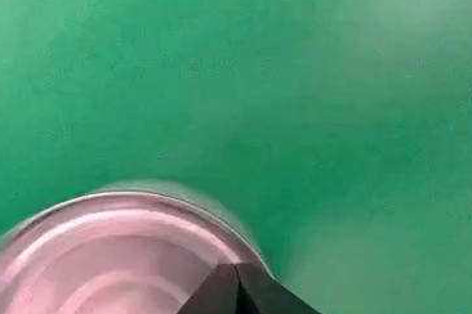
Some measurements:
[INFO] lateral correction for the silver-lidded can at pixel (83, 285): 4.8 cm left
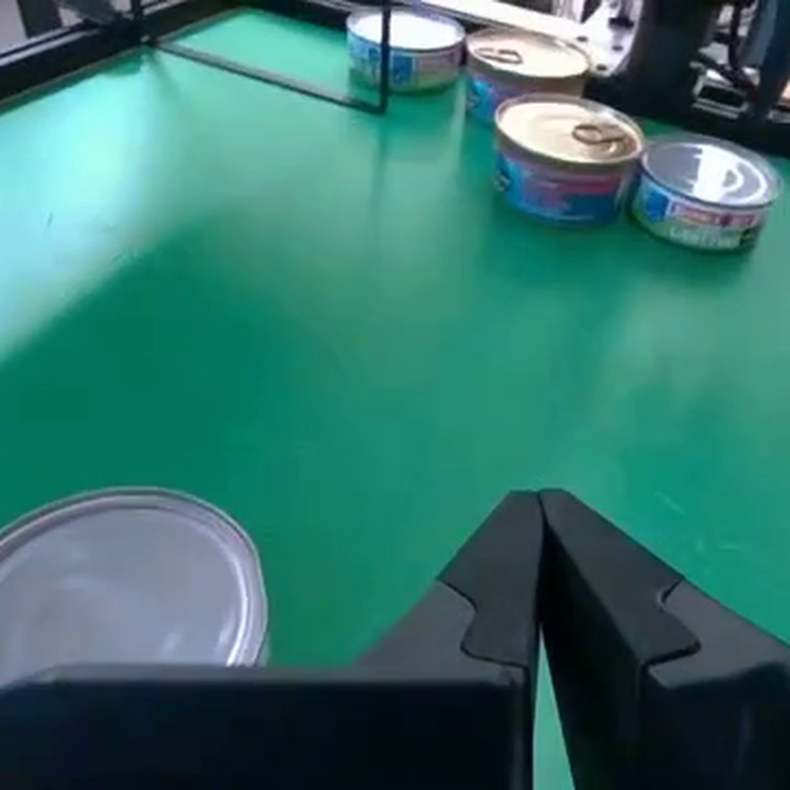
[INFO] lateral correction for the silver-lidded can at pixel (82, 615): 11.3 cm left
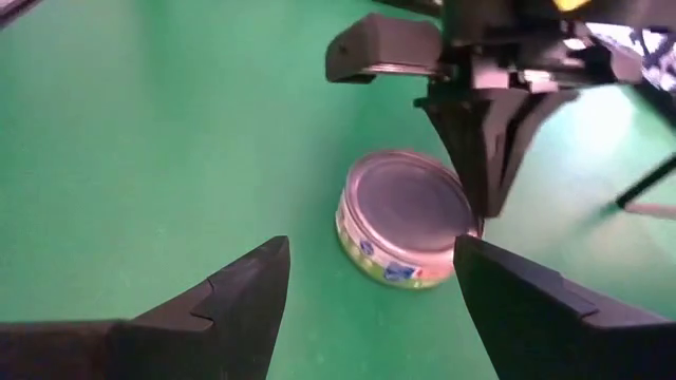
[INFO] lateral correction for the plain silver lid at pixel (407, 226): 2.4 cm right
